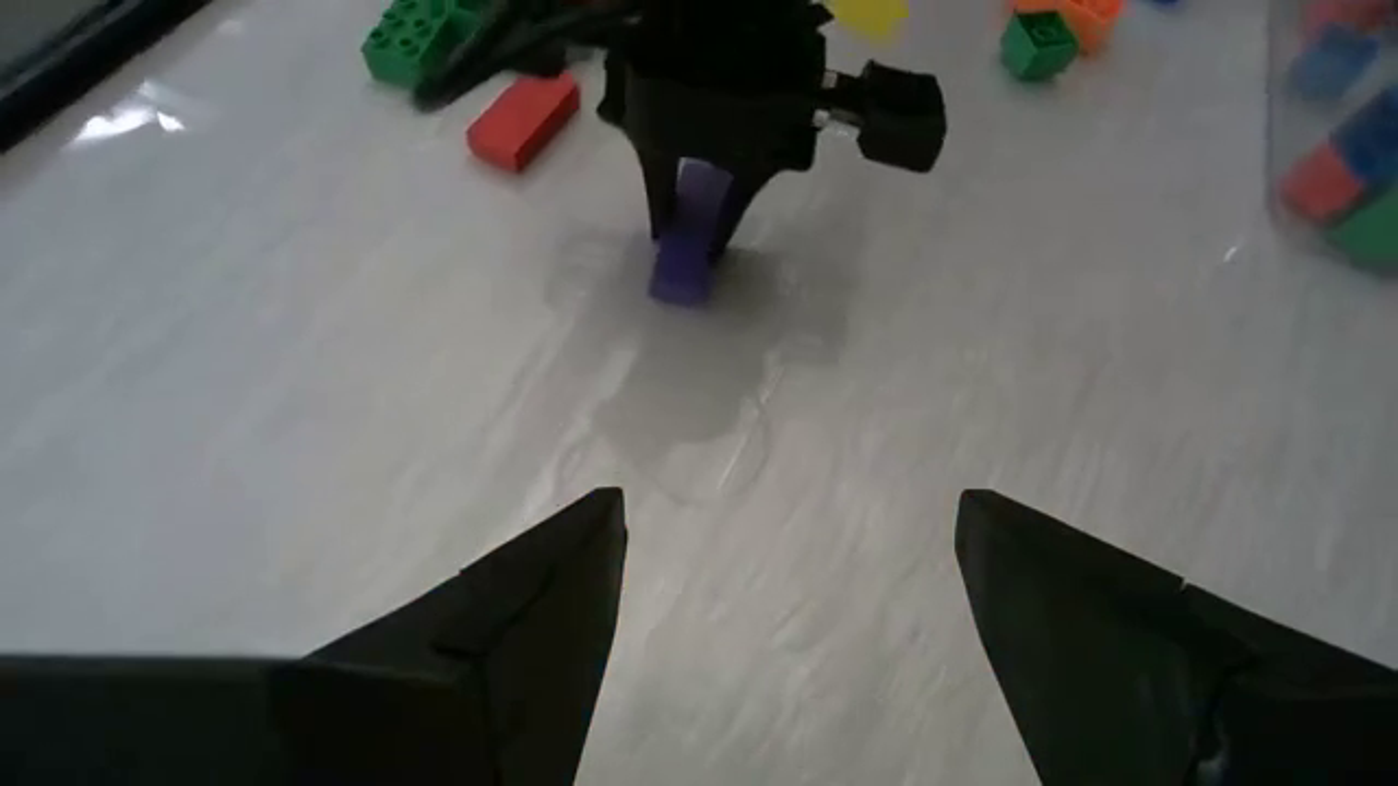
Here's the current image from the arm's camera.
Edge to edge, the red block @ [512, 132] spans 3.4 centimeters.
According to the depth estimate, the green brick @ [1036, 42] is 40.3 centimeters from the camera.
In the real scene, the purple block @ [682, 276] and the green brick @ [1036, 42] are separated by 26.3 centimeters, point to point.
